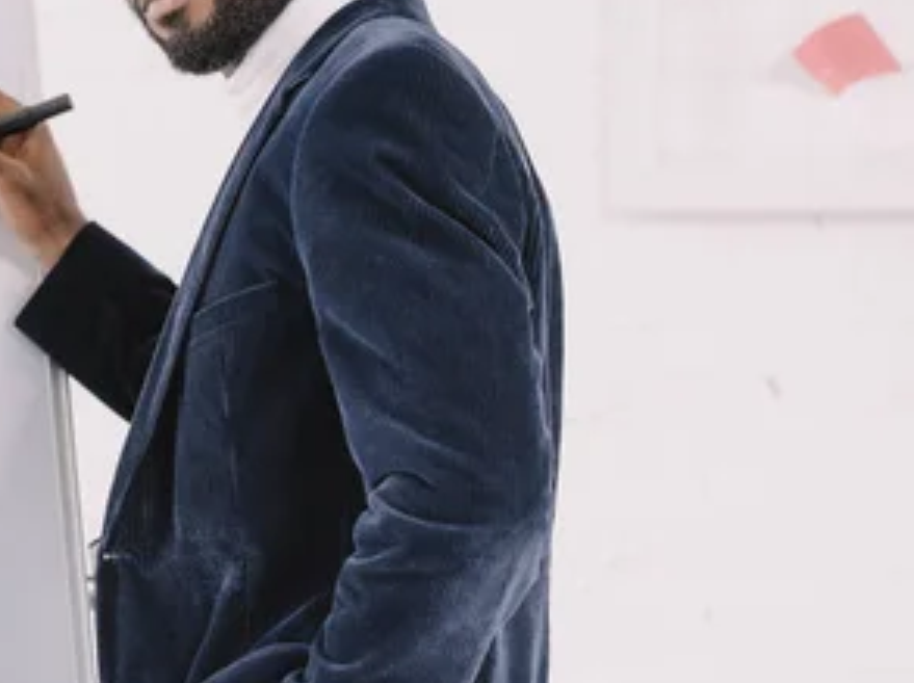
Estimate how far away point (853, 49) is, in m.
3.436
